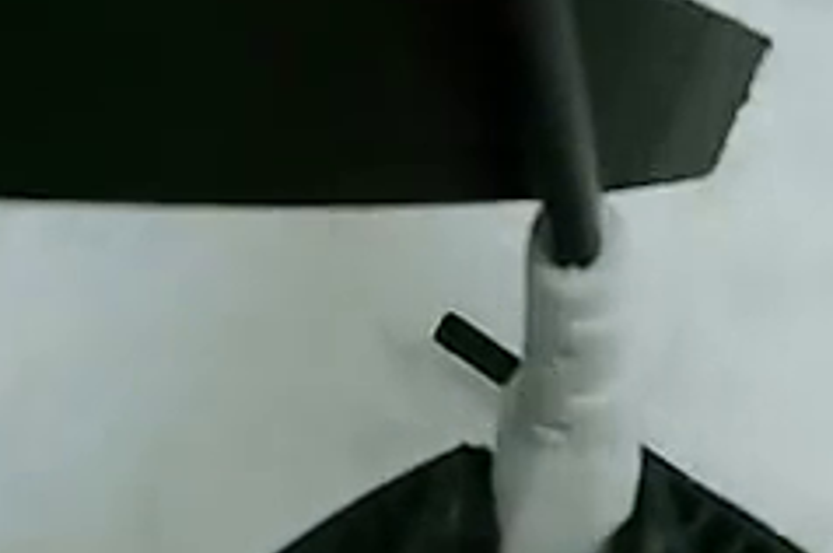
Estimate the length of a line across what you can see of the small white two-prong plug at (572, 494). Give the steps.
Physical span ≈ 1.1 cm
Endpoints: (494, 488), (630, 500)
Span in pixels = sqrt((630 - 494)^2 + (500 - 488)^2) = 137 px
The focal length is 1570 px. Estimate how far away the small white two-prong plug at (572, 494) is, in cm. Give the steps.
Depth = focal length * physical span / span in pixels = 1570 * 1.1 / 137 = 12.6 cm
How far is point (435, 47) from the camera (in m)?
0.100
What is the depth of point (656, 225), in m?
0.261
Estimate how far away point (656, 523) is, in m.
0.127
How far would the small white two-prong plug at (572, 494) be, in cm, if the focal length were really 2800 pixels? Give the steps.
Depth = focal length * physical span / span in pixels = 2800 * 1.1 / 137 = 22.5 cm
